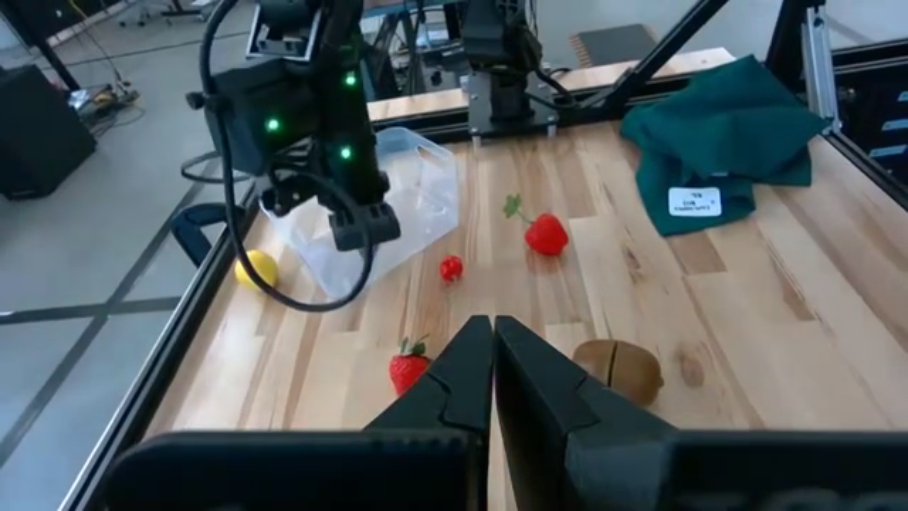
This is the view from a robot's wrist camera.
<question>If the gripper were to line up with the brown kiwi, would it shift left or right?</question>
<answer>right</answer>
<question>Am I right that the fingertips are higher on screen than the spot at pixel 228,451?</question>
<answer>yes</answer>
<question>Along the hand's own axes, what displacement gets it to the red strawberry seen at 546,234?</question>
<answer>right: 8.0 cm, down: 8.1 cm, forward: 35.7 cm</answer>
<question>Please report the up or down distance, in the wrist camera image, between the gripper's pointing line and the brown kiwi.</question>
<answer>down: 12.9 cm</answer>
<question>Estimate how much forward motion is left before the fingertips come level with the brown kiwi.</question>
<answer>~19.5 cm</answer>
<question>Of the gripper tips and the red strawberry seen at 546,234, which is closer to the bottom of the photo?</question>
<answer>the gripper tips</answer>
